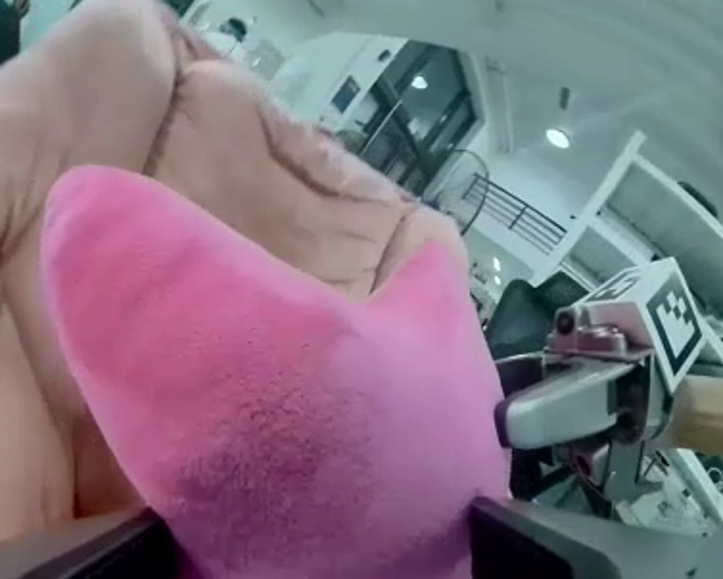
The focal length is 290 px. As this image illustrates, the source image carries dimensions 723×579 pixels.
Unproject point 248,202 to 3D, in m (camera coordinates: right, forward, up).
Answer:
(-0.120, 0.307, 0.099)

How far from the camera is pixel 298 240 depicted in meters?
0.358

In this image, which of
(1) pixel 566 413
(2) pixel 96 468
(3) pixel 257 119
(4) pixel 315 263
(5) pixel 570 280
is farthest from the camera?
(5) pixel 570 280

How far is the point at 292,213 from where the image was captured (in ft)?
1.134

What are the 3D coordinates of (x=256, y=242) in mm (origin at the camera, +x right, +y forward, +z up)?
(-118, 323, 57)

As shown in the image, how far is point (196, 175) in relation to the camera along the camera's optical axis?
0.871 feet

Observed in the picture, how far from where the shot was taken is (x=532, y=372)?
208 mm

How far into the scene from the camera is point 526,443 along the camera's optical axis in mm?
113

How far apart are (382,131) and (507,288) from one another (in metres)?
4.696

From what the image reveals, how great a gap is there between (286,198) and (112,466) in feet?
1.096

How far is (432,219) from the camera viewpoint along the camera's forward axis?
52.3 centimetres

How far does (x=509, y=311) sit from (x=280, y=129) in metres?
1.044

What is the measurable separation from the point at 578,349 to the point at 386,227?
329mm

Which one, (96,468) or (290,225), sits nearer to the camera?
(96,468)

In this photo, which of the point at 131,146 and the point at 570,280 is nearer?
the point at 131,146

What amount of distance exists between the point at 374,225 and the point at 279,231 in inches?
6.13

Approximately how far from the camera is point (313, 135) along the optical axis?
0.347 metres

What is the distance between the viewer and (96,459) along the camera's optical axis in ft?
0.519

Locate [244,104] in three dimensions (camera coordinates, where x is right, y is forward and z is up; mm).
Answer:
(-118, 288, 206)

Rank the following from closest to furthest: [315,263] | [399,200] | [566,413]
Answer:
[566,413] < [315,263] < [399,200]

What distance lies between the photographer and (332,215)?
385 mm

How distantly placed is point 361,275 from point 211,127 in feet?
0.890

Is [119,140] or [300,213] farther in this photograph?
[300,213]
